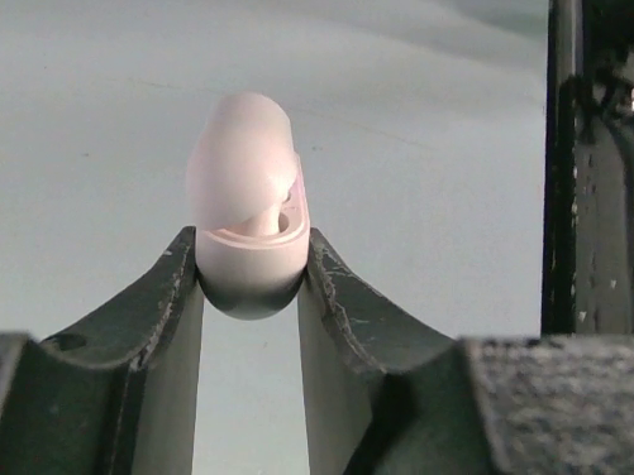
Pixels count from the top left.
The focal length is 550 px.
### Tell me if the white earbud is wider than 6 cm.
Nope

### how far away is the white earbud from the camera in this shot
11.1 cm

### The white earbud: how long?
5.1 cm

